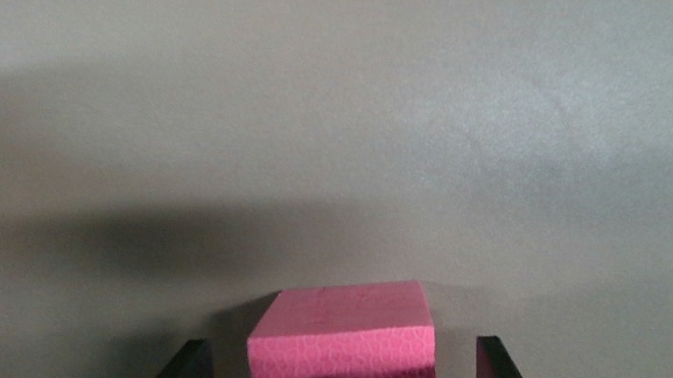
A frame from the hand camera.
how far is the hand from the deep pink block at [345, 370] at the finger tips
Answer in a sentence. The Euclidean distance from the gripper fingertips to the deep pink block at [345, 370] is 2.7 cm.
